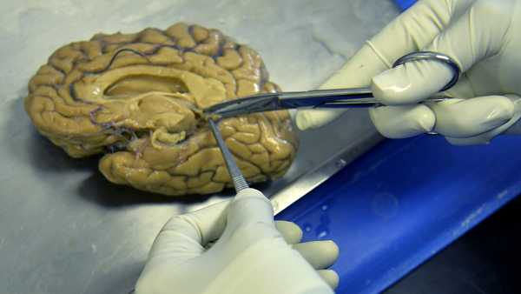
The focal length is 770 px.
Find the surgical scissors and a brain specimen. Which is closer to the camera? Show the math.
Surgical scissors: pixel (325, 95), depth ≈ 42.1 cm
Brain specimen: pixel (161, 110), depth ≈ 47.8 cm
Depths: 42.1 < 47.8
Closer: surgical scissors
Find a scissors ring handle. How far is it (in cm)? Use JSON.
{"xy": [435, 58], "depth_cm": 41.1}
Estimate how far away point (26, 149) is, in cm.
51.8
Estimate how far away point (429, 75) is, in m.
0.410
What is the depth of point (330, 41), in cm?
58.4
